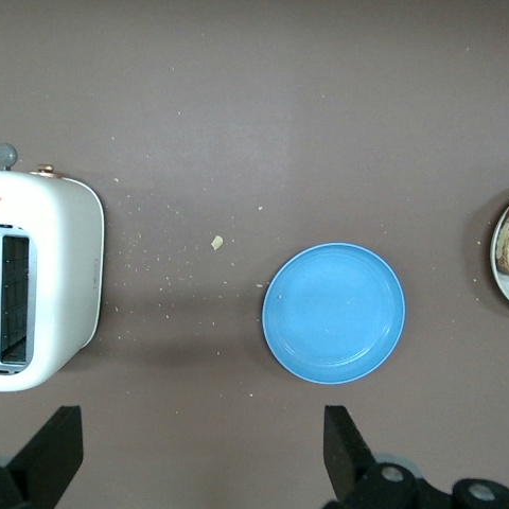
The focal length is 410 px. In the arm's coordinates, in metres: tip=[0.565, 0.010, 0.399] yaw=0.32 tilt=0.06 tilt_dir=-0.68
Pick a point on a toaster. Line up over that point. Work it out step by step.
Toaster: pixel (15, 282)
Spot straight below the gripper: (212, 262)
Gap right in the picture ≈ -0.210 m
Gap up in the picture ≈ 0.003 m
Picture right, in the arm's axes = (cos(yaw), sin(yaw)) = (cos(0.32), sin(0.32)) = (0.949, 0.315)
Picture up, in the arm's axes = (-sin(yaw), cos(yaw)) = (-0.315, 0.949)
Move = gap right × picture right + gap up × picture up = -0.210 × (0.949, 0.315) + 0.003 × (-0.315, 0.949) = (-0.200, -0.063) m
New position = tip + move = (0.565, 0.010) + (-0.200, -0.063) = (0.365, -0.053) m
Length of the move = √((-0.200)² + (-0.063)²) = 0.210 m
Already lined up (within 0.02 m)? 0.210 ≥ 0.02, so no
